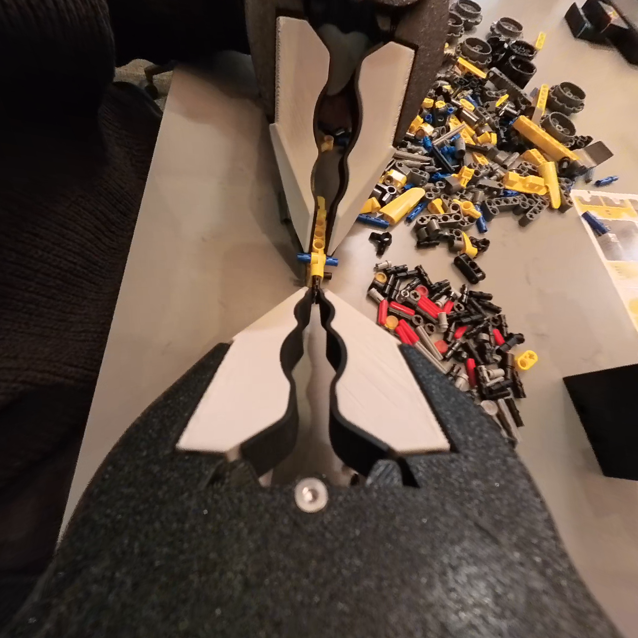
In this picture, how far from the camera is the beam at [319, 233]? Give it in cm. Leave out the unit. 16.3
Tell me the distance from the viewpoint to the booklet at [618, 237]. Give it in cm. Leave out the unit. 23.6
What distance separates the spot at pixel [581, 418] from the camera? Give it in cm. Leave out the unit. 16.9
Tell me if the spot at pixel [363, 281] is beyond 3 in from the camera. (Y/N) Y
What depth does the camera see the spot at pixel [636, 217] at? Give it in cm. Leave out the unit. 25.0
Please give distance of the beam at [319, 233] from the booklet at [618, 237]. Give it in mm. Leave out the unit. 263
